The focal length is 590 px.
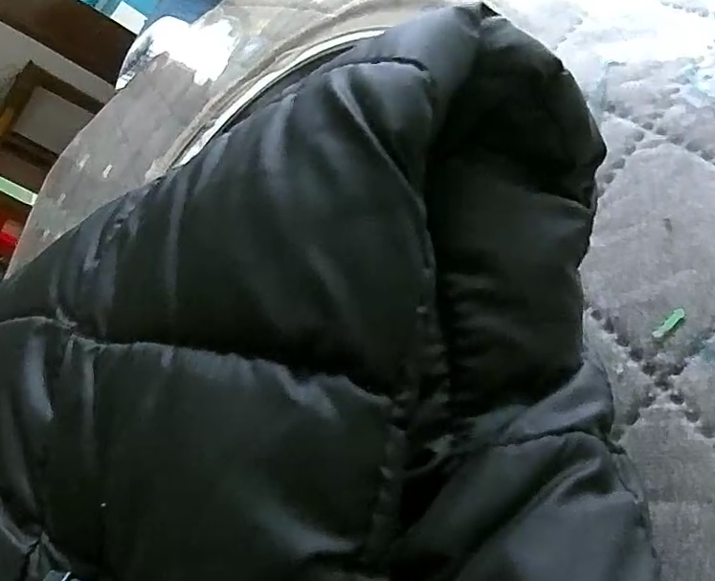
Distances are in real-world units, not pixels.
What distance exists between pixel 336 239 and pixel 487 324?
0.076 ft

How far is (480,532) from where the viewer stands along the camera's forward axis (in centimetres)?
6.7

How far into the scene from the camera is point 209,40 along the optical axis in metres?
0.486

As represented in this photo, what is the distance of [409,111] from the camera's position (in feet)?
0.266

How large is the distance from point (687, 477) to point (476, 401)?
40 mm

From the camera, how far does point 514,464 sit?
0.229 ft

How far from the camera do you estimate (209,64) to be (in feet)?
1.470

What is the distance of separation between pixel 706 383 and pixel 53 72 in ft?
11.990

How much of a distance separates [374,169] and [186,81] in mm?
448

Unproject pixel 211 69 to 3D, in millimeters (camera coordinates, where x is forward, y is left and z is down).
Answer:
(438, 113, -180)

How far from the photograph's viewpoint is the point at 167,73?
21.16 inches

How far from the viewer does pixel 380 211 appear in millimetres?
79

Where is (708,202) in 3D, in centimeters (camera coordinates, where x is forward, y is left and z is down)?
(9.9, -6.7, -2.0)

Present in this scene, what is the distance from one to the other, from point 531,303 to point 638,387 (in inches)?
1.27

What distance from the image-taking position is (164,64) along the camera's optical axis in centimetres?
56.9

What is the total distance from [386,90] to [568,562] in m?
0.068

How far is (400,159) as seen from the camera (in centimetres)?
8.0

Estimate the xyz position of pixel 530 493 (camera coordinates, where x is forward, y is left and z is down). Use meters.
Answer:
(0.068, -0.022, 0.025)
